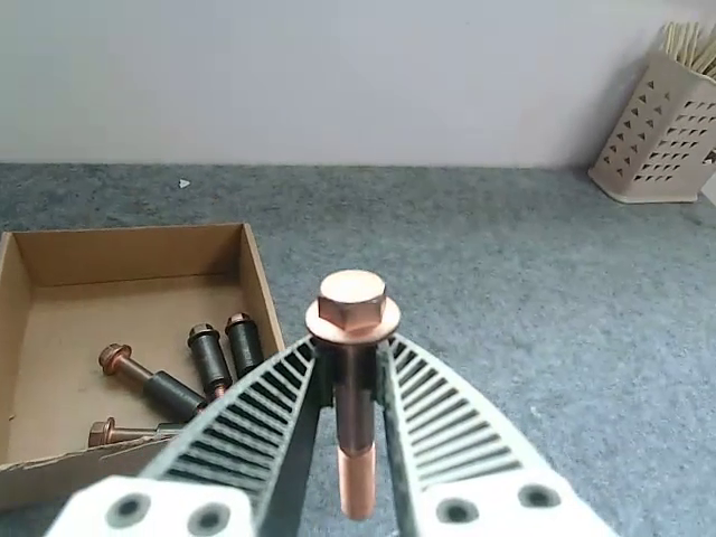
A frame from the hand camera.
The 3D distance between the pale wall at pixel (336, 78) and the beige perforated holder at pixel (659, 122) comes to 35 centimeters.
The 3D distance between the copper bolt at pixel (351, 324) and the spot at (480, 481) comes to 5 centimeters.
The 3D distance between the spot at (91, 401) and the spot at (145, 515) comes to 26 centimeters.
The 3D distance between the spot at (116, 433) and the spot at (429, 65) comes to 40 centimeters.
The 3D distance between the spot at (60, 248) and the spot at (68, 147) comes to 15 centimeters.
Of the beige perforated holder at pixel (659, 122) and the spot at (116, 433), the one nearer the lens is the spot at (116, 433).
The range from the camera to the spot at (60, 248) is 33 centimeters.
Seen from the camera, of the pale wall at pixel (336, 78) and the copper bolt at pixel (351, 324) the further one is the pale wall.
